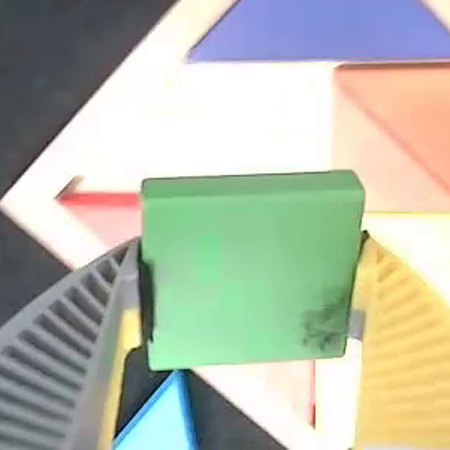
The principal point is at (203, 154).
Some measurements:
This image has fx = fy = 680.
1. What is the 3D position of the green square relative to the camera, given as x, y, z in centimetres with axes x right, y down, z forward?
(0.8, 1.8, 11.7)
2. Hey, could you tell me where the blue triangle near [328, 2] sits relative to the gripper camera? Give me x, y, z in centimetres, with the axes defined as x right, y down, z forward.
(2.9, -3.5, 15.6)
